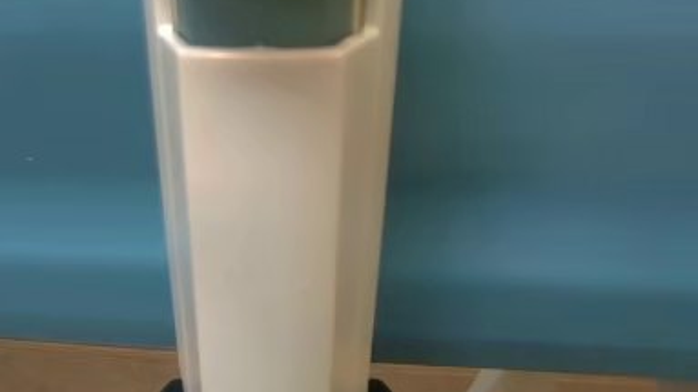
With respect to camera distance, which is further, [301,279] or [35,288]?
[35,288]

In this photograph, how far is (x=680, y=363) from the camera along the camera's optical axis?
0.10 m

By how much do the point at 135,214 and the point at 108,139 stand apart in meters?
0.01

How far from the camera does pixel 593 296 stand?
0.10 meters

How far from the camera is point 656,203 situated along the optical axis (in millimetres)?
91

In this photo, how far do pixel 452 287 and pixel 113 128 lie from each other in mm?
58

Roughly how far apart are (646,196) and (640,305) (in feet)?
0.06

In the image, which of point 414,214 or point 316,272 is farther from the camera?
point 414,214

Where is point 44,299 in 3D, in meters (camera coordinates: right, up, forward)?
(-0.054, -0.018, 0.099)

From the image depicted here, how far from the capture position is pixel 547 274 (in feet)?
0.31

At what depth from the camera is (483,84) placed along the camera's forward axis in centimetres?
8.3

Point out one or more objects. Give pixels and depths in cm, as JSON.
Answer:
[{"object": "white pipette", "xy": [276, 236], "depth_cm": 6.0}]

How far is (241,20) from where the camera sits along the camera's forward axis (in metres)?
0.05

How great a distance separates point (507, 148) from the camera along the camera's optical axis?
0.09 metres

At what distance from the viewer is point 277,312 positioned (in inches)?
2.52

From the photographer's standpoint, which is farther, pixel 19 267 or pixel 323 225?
pixel 19 267

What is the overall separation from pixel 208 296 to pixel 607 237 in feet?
0.20

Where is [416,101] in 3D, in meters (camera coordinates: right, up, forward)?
(0.009, 0.013, 0.084)
